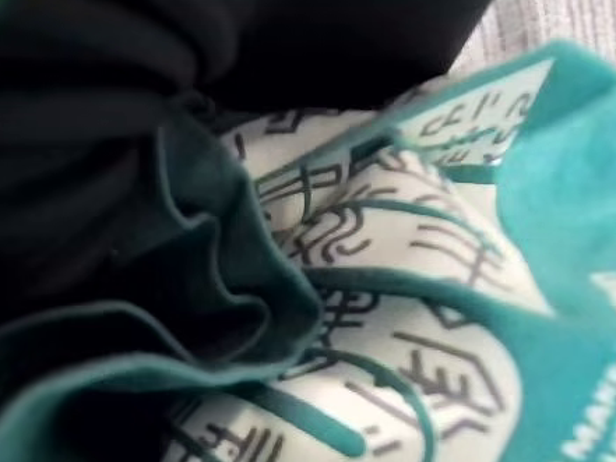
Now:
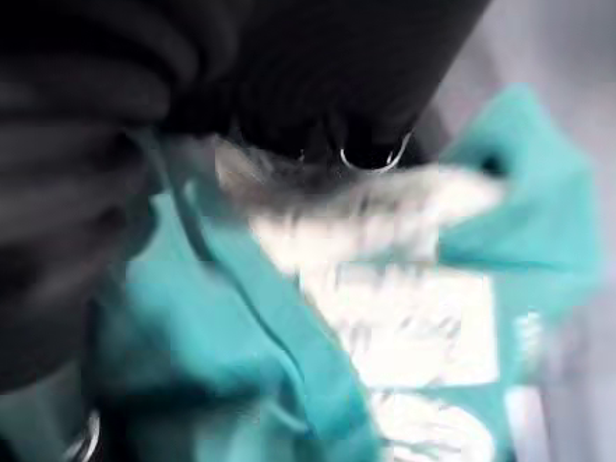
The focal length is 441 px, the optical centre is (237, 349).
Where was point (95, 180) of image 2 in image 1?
on the gripper
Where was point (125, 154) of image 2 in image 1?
on the gripper
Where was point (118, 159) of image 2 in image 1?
on the gripper
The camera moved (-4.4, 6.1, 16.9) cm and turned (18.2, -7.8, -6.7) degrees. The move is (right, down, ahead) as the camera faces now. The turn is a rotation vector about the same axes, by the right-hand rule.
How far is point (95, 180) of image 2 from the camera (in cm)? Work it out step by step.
Match in image 1: it moves with the camera, so can't triangulate
Estimated depth ≈ 6.5 cm
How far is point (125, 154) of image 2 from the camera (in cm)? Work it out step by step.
Match in image 1: it moves with the camera, so can't triangulate
Estimated depth ≈ 6.9 cm
